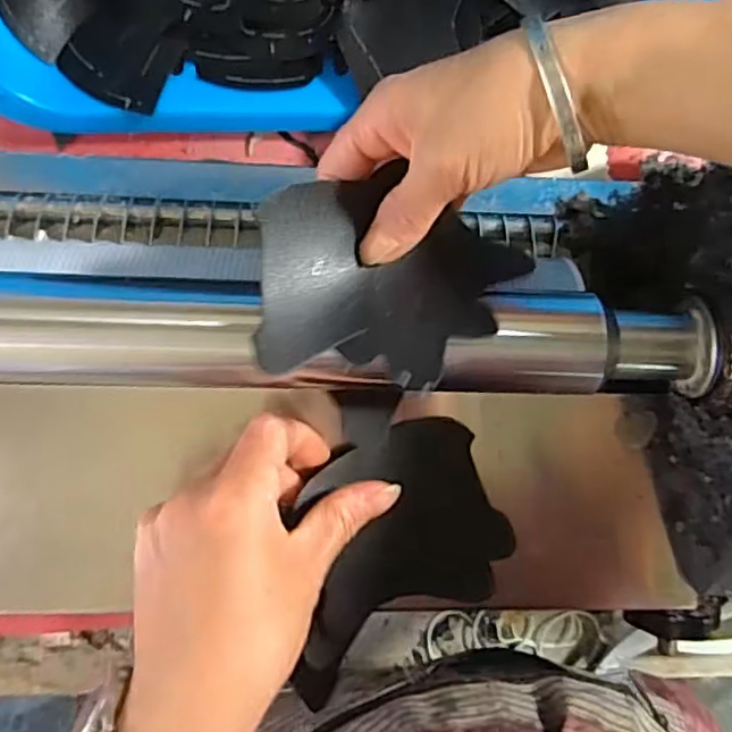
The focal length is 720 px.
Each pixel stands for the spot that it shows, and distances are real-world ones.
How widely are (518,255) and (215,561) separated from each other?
0.168 meters

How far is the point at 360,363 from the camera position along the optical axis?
0.266 meters

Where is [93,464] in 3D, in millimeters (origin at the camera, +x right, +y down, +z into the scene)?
(-221, 77, 604)

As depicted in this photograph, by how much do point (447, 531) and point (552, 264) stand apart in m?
0.133

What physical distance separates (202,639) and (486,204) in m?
0.236

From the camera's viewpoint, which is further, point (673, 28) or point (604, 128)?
point (604, 128)

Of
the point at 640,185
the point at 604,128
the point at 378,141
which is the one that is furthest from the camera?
the point at 640,185

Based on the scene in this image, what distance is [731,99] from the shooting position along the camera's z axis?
212 mm

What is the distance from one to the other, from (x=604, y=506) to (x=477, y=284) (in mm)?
254

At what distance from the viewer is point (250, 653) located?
0.261 metres

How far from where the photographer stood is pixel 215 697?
25.5 centimetres

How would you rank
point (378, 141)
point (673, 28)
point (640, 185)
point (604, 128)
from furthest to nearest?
point (640, 185) > point (378, 141) > point (604, 128) > point (673, 28)

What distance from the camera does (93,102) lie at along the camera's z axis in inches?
17.38

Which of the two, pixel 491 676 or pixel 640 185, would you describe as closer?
pixel 640 185

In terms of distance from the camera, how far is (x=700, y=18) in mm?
207

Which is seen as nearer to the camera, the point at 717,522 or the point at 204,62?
the point at 717,522

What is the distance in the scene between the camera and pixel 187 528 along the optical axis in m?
0.266

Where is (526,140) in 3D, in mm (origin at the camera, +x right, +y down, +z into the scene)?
(55, -77, 236)

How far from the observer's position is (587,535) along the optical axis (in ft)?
1.478

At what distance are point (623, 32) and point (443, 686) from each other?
361 millimetres

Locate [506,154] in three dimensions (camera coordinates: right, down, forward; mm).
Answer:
(49, -73, 239)

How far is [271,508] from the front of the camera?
275 millimetres
